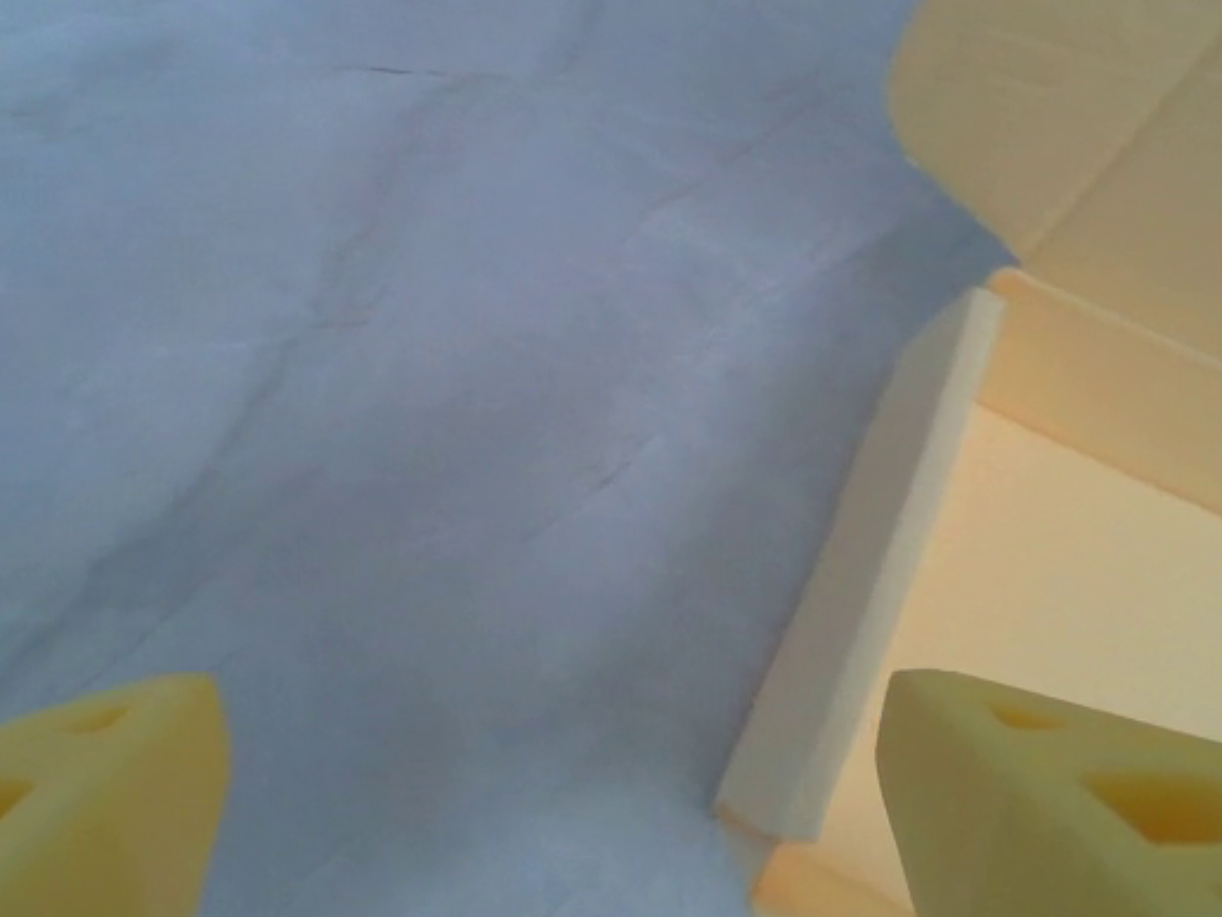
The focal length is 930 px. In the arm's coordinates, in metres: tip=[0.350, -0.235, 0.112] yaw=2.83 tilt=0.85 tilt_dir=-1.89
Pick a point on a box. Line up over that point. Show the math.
Box: pixel (1126, 582)
Spot straight below the gripper: (549, 741)
Error right in the image ≈ 0.117 m
Error up in the image ≈ 0.028 m
Image right, in the arm's axes = (cos(yaw), sin(yaw)) = (cos(2.83), sin(2.83)) = (-0.952, 0.307)
Image up, in the arm's axes = (-sin(yaw), cos(yaw)) = (-0.307, -0.952)
Move = error right · image right + error up · image up = 0.117 · (-0.952, 0.307) + 0.028 · (-0.307, -0.952) = (-0.120, 0.009) m
Goal = tip + move = (0.350, -0.235) + (-0.120, 0.009) = (0.230, -0.226) m
Length of the move = √((-0.120)² + 0.009²) = 0.120 m
Lined up already (within 0.02 m)? 0.120 ≥ 0.02, so no
